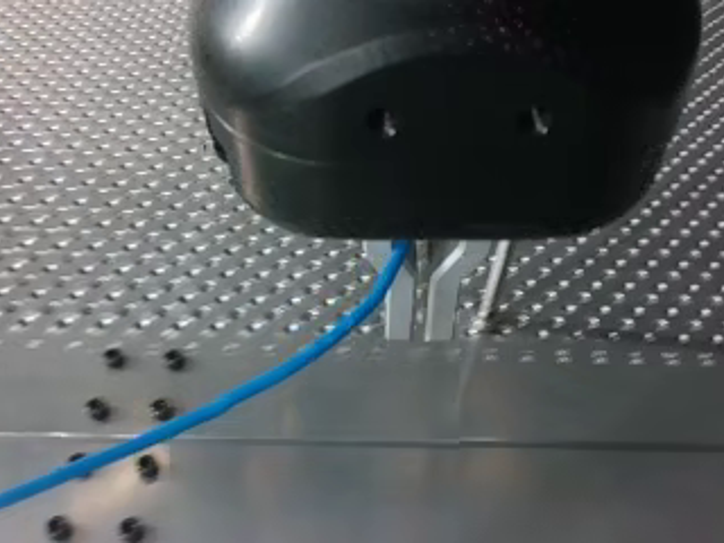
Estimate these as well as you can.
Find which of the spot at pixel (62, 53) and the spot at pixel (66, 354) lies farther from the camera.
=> the spot at pixel (62, 53)
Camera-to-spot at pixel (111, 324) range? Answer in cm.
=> roughly 37.1 cm
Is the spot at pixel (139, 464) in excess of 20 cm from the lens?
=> yes
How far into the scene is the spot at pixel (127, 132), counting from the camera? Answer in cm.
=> roughly 49.9 cm
